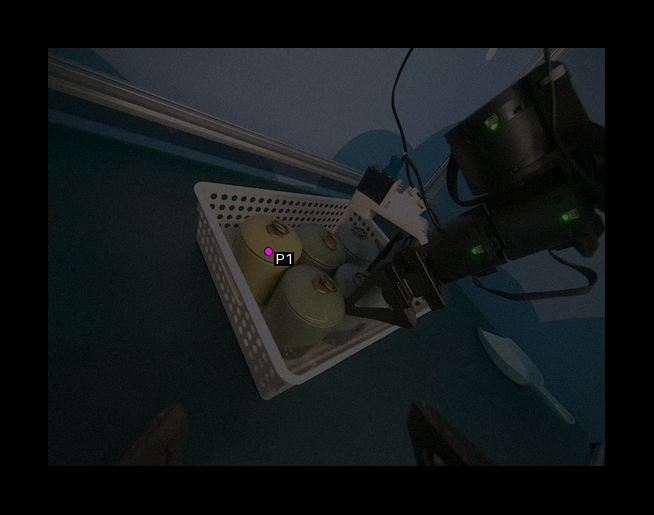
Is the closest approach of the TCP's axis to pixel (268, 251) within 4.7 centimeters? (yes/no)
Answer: Yes
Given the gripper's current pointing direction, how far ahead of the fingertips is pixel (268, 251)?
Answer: 17.7 centimeters
